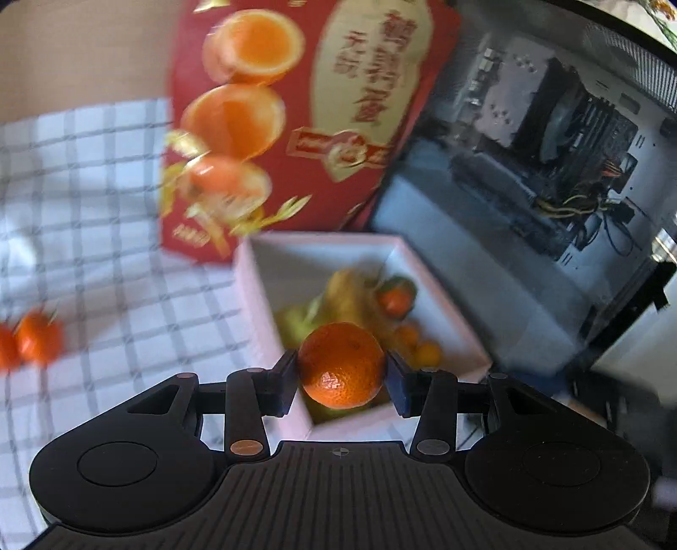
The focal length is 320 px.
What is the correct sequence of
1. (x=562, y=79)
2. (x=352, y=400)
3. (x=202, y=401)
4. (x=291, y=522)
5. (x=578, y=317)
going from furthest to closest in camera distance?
(x=578, y=317), (x=562, y=79), (x=352, y=400), (x=202, y=401), (x=291, y=522)

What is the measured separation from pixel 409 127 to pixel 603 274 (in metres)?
0.33

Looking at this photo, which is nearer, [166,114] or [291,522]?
[291,522]

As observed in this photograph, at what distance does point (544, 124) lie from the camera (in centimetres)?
25.1

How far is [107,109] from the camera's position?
0.735 ft

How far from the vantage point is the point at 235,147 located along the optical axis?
0.834ft

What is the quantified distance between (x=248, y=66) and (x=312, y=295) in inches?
9.50

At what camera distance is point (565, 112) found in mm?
242

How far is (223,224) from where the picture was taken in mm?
303

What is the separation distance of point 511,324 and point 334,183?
0.783 feet

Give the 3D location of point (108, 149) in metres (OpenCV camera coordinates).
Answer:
(-0.250, -0.141, 0.254)

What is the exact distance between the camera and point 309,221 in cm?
33.4

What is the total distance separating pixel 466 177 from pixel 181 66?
426mm

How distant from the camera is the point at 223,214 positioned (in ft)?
0.96

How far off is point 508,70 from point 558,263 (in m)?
0.28

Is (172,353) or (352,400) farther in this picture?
(172,353)

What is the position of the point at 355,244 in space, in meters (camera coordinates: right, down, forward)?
(0.019, -0.040, 0.362)

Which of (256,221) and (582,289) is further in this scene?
(582,289)

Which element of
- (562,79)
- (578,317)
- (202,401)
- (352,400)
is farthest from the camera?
(578,317)

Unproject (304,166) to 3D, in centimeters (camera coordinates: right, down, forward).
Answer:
(-3.4, -10.8, 28.8)

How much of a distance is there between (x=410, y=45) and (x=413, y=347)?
311 millimetres

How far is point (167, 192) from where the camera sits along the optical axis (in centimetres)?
28.0

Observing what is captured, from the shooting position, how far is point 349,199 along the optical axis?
339mm
